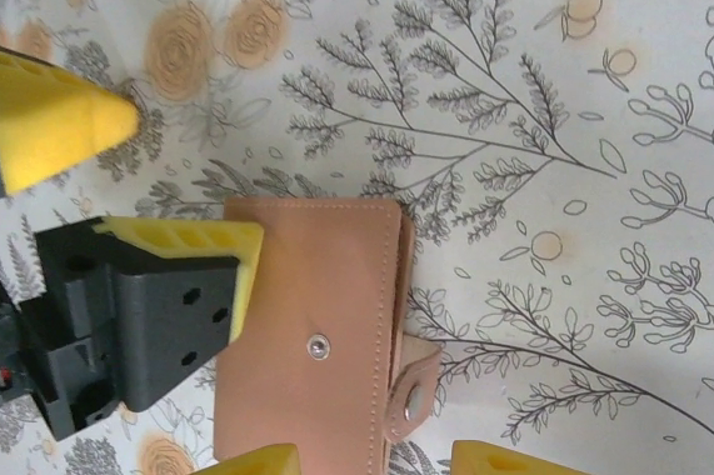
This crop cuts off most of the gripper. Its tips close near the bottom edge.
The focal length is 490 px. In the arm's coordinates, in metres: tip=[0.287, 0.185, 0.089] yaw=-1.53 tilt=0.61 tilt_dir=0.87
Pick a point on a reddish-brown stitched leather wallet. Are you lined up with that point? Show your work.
Reddish-brown stitched leather wallet: pixel (310, 356)
Going straight down, the gripper lands at: (480, 377)
Gap right in the image ≈ -0.056 m
Gap up in the image ≈ 0.006 m
Image right, in the arm's axes = (cos(yaw), sin(yaw)) = (cos(-1.53), sin(-1.53)) = (0.041, -0.999)
Image up, in the arm's axes = (-sin(yaw), cos(yaw)) = (0.999, 0.041)
Move = gap right × image right + gap up × image up = -0.056 × (0.041, -0.999) + 0.006 × (0.999, 0.041) = (0.004, 0.056) m
Target = tip + move = (0.287, 0.185) + (0.004, 0.056) = (0.291, 0.241) m
Length of the move = √(0.004² + 0.056²) = 0.056 m
Lined up (within 0.02 m)? 0.056 ≥ 0.02, so no
